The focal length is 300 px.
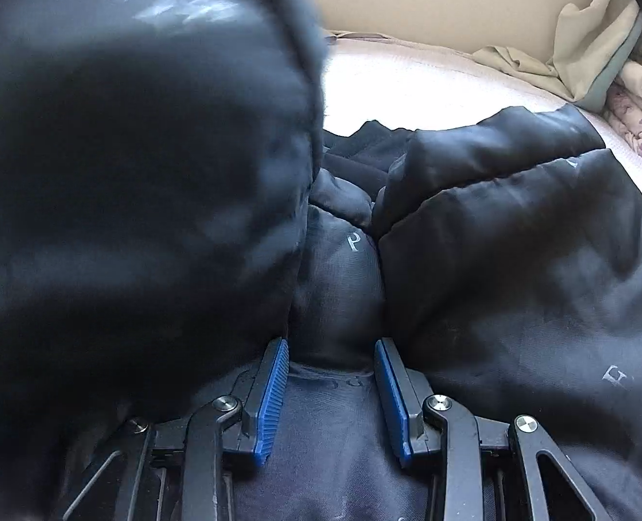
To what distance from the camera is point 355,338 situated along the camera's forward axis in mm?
110

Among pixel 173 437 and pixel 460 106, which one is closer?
pixel 173 437

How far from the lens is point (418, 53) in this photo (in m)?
0.53

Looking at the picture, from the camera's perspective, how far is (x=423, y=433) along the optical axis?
0.06 meters

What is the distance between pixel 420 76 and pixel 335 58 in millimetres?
179

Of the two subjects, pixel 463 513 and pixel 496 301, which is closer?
pixel 463 513

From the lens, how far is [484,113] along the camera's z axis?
316 millimetres

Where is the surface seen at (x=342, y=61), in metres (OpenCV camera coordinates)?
(0.038, -0.372, 0.470)

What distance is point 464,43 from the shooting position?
581 millimetres

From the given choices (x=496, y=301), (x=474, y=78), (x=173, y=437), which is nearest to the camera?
(x=173, y=437)

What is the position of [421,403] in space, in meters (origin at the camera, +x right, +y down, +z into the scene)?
(0.027, 0.038, 0.071)

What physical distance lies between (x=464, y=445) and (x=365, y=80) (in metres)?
0.46

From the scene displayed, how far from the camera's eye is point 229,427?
0.207 ft

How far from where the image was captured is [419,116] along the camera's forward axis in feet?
1.01

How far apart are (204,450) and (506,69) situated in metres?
0.80

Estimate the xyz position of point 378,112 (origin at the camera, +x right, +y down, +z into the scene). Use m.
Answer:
(0.066, -0.173, 0.315)

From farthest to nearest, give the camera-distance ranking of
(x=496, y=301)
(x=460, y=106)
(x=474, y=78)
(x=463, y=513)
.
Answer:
(x=474, y=78)
(x=460, y=106)
(x=496, y=301)
(x=463, y=513)

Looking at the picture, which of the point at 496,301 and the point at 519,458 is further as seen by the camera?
the point at 496,301

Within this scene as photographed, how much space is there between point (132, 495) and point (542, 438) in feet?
0.30

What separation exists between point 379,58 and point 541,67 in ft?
1.39

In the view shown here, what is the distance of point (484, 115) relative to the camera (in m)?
0.31

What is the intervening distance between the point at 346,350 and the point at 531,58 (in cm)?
84.7

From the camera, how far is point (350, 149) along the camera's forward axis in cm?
23.6
